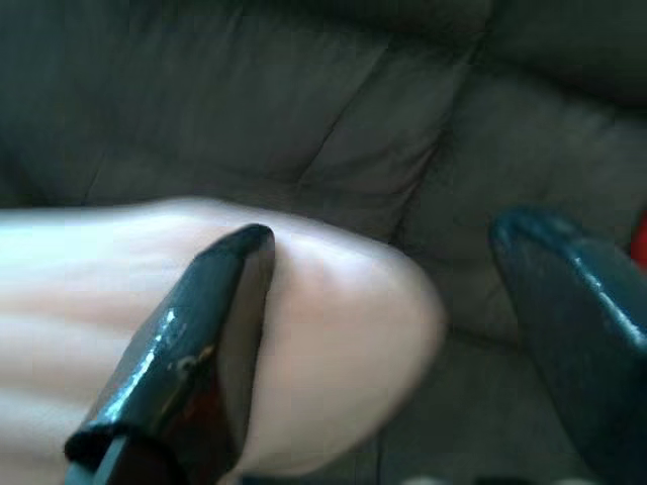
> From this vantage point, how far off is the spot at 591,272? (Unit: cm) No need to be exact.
Estimated at 6 cm.
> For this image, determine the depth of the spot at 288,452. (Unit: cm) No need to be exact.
Close to 8 cm.
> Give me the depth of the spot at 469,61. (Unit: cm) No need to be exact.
Looks like 45 cm.
